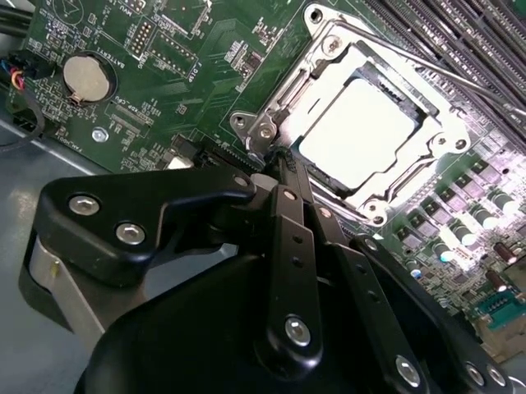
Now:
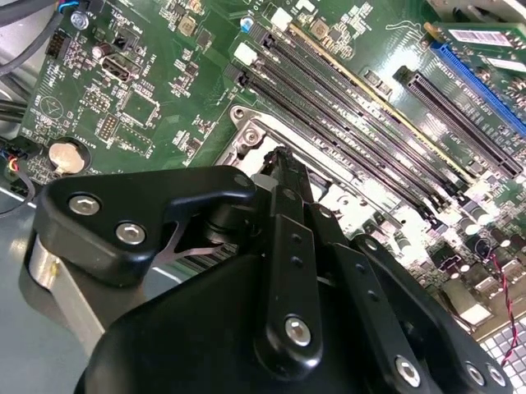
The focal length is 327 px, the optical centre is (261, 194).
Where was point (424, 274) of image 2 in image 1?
[519, 242]
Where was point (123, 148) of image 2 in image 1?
[160, 67]
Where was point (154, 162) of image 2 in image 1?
[198, 87]
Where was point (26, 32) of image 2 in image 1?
out of view
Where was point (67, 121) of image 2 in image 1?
[88, 29]
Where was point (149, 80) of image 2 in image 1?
out of view
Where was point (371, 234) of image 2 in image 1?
[468, 185]
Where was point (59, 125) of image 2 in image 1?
[77, 34]
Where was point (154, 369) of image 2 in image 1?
on the gripper
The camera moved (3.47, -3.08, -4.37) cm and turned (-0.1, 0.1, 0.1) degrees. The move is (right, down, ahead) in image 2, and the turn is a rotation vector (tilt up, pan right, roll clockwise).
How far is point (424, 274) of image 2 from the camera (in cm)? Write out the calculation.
Match in image 1: (519, 242)
Lens distortion: small
Without the rotation = (519, 242) rotated by (0.1, -0.1, -0.1) degrees = (518, 241)
Disparity in x = 518 - 424 = 94 px
Pixels from centre = 518 - 261 = 257 px
Depth = (focal length * move right - pixels from centre * move ahead) / disparity = (327 * 3.47 - 257 * (-4.37)) / 94 = (1134.69 - (-1123.09)) / 94 = 2257.78 / 94 = 24.0 cm
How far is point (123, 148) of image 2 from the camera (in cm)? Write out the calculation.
Match in image 1: (160, 67)
Lens distortion: small
Without the rotation = (160, 67) rotated by (0.1, -0.1, -0.1) degrees = (159, 66)
Disparity in y = 66 - 148 = -82 px
Pixels from centre = 66 - 194 = -128 px
Depth = (focal length * move down - pixels from centre * move ahead) / disparity = (327 * (-3.08) - (-128) * (-4.37)) / (-82) = (-1007.16 - 559.36) / (-82) = -1566.52 / (-82) = 19.1 cm
